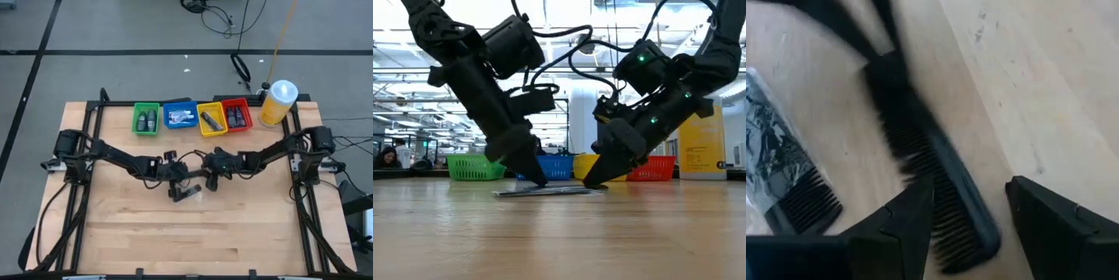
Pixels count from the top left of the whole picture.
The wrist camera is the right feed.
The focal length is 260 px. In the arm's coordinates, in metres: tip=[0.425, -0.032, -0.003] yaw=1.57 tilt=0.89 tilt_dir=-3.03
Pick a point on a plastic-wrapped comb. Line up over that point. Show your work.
Plastic-wrapped comb: pixel (770, 158)
Where the gripper would land: (969, 186)
Error right in the picture ~ -0.087 m
Error up in the picture ~ 0.011 m
Picture right, in the arm's axes = (cos(yaw), sin(yaw)) = (cos(1.57), sin(1.57)) = (0.001, 1.000)
Picture up, in the arm's axes = (-sin(yaw), cos(yaw)) = (-1.000, 0.001)
Move = error right * picture right + error up * picture up = -0.087 * (0.001, 1.000) + 0.011 * (-1.000, 0.001) = (-0.011, -0.087) m
New position = tip + move = (0.425, -0.032) + (-0.011, -0.087) = (0.414, -0.119) m
Distance to move = sqrt((-0.011)**2 + (-0.087)**2) = 0.088 m
Lined up already (within 0.02 m)? 0.088 >= 0.02, so no
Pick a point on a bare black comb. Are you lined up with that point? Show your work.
Bare black comb: pixel (950, 180)
Where the gripper would land: (969, 186)
Error right in the picture ~ -0.007 m
Error up in the picture ~ -0.001 m
Picture right, in the arm's axes = (cos(yaw), sin(yaw)) = (cos(1.57), sin(1.57)) = (0.001, 1.000)
Picture up, in the arm's axes = (-sin(yaw), cos(yaw)) = (-1.000, 0.001)
Move = error right * picture right + error up * picture up = -0.007 * (0.001, 1.000) + (-0.001) * (-1.000, 0.001) = (0.001, -0.007) m
New position = tip + move = (0.425, -0.032) + (0.001, -0.007) = (0.426, -0.039) m
Distance to move = sqrt(0.001**2 + (-0.007)**2) = 0.007 m
Lined up (within 0.02 m)? 0.007 < 0.02, so yes
